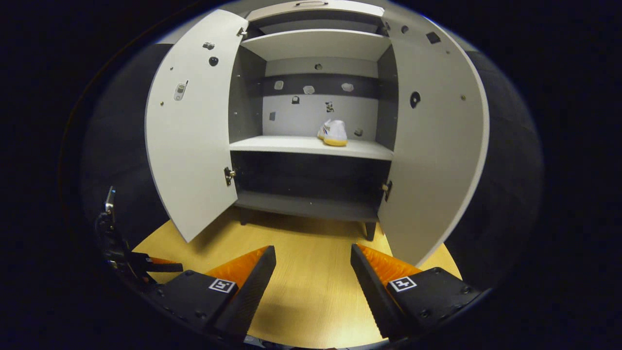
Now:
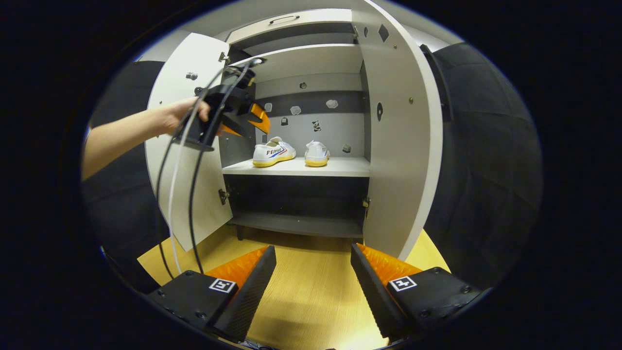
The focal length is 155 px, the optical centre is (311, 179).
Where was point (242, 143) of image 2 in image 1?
[249, 119]
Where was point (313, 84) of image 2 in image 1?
[329, 66]
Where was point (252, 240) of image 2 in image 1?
[256, 225]
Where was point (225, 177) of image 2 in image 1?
[232, 154]
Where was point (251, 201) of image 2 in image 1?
[255, 183]
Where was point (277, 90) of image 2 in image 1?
[291, 68]
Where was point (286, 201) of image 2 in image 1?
[293, 182]
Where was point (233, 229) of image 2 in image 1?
[236, 212]
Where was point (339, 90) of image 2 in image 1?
[356, 75]
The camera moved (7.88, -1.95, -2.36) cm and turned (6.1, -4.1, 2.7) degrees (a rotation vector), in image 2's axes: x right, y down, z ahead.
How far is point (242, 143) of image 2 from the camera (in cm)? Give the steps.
Match in image 1: (249, 119)
Lens distortion: too large to triangulate
Depth ≈ 58.1 cm
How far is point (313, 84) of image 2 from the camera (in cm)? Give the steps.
Match in image 1: (329, 66)
Lens distortion: too large to triangulate
Depth ≈ 55.0 cm
